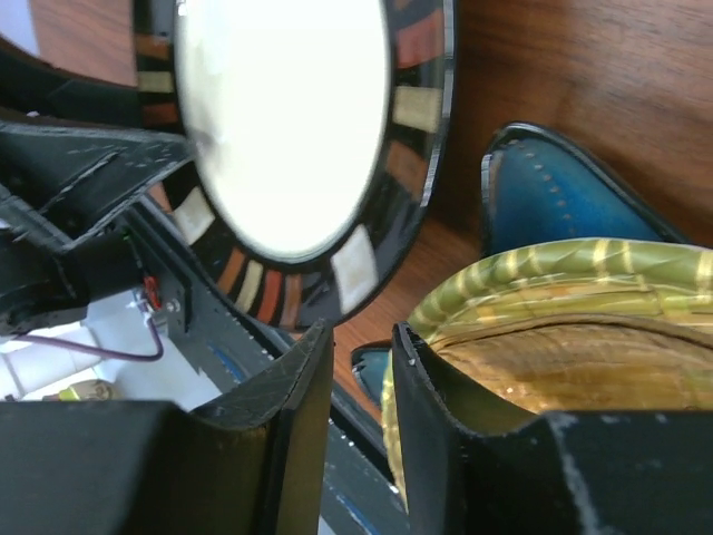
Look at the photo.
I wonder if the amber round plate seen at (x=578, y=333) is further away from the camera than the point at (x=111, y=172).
no
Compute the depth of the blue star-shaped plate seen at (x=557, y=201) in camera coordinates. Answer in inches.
The depth is 4.8 inches.
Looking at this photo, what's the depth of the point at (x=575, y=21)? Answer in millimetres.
Close to 134 millimetres.
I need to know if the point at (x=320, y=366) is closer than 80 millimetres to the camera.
no
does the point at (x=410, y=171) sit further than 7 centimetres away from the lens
yes
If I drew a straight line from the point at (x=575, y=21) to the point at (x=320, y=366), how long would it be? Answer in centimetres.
Somewhere around 12.9 centimetres.
